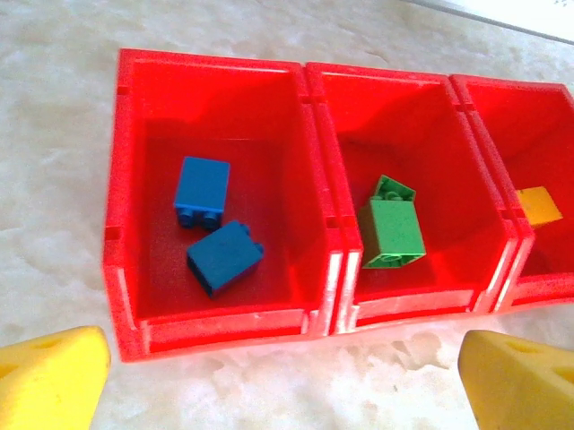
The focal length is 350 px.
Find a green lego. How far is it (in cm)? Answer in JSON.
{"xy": [389, 227], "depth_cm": 22.9}
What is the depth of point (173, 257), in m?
0.246
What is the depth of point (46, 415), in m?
0.071
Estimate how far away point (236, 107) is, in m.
0.261
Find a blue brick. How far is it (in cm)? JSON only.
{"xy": [226, 254], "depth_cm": 22.3}
